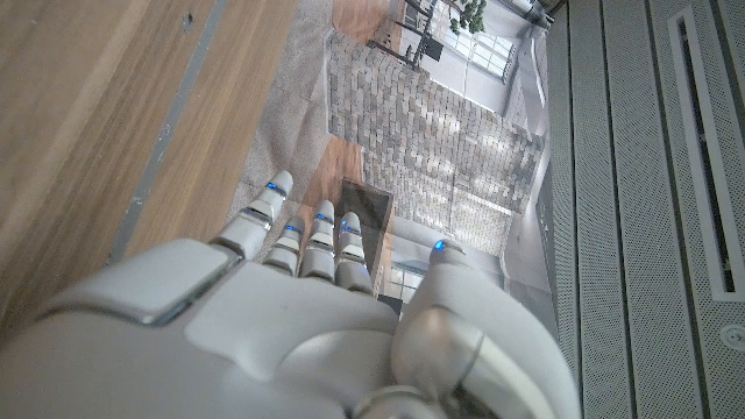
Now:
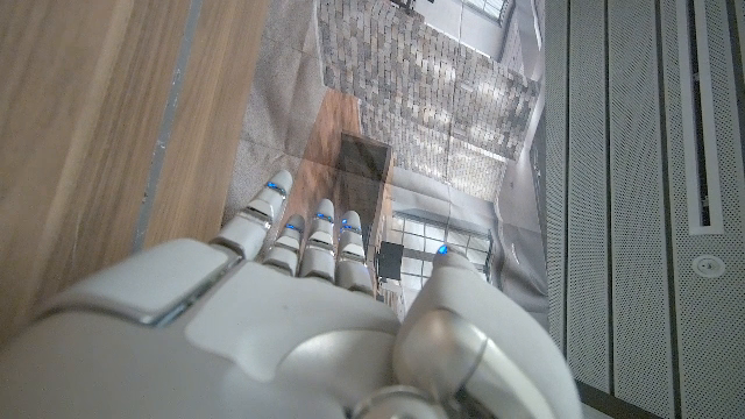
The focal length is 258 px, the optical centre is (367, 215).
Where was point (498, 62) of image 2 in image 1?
[502, 117]
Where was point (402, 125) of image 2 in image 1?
[405, 174]
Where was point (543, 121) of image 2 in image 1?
[548, 176]
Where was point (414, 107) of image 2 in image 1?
[418, 157]
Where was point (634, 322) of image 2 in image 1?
[660, 397]
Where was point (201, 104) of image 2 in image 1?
[194, 154]
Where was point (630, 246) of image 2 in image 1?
[648, 310]
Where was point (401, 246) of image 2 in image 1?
[399, 300]
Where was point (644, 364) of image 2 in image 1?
out of view
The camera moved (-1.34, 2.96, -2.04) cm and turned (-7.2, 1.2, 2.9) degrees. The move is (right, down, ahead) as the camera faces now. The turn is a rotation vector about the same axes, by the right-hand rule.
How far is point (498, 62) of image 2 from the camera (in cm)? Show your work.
Match in image 1: (502, 117)
Lens distortion: small, but non-square pixels can throw off triangulation
Depth ≈ 78.4 cm
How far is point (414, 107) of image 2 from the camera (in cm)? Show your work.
Match in image 1: (418, 157)
Lens distortion: small, but non-square pixels can throw off triangulation
Depth ≈ 65.9 cm
